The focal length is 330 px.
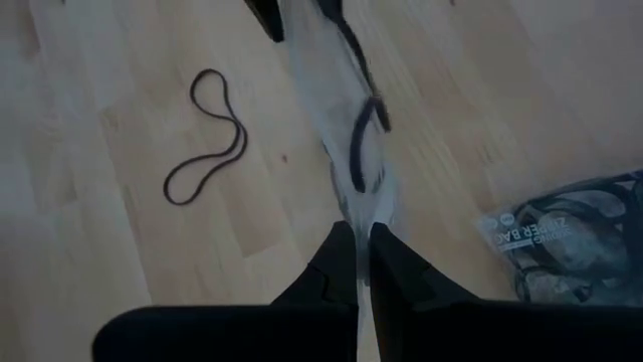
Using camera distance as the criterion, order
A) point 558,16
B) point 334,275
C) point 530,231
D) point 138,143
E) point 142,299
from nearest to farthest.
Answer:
point 334,275 < point 530,231 < point 558,16 < point 142,299 < point 138,143

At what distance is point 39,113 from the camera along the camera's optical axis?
307 mm

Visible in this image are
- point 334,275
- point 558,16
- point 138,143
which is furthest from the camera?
point 138,143

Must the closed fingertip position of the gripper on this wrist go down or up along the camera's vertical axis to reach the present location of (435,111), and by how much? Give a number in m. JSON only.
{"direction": "up", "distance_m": 0.070}

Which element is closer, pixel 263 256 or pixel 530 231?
pixel 530 231

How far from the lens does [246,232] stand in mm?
253

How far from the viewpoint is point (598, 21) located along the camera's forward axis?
0.739 feet

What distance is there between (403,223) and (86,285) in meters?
0.266

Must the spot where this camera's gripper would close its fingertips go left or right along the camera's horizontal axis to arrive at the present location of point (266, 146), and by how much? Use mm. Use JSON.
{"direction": "left", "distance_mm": 55}

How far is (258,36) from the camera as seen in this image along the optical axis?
274 mm

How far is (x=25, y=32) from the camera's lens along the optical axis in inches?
12.76

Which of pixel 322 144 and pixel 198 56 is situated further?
pixel 198 56

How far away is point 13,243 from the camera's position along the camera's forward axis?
293mm

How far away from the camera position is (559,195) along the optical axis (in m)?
0.195

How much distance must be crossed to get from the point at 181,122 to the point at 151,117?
31mm

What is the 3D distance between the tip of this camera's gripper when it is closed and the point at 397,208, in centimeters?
13.2

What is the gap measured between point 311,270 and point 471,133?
0.201 meters

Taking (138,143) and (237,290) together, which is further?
(138,143)

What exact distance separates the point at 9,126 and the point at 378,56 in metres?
0.353

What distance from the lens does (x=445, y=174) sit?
231mm

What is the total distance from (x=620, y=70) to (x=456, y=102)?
0.107 metres

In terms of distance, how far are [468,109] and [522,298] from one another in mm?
130

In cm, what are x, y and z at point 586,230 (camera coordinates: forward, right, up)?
(18.4, 15.0, -2.8)

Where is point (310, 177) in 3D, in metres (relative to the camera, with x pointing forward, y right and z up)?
(0.249, -0.009, 0.003)

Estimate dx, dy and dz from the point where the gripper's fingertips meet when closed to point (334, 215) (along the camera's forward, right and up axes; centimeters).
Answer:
(13.3, -0.2, -0.6)

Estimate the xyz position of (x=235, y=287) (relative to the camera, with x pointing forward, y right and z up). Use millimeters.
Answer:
(248, -67, -80)

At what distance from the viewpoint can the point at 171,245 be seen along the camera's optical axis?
10.35 inches
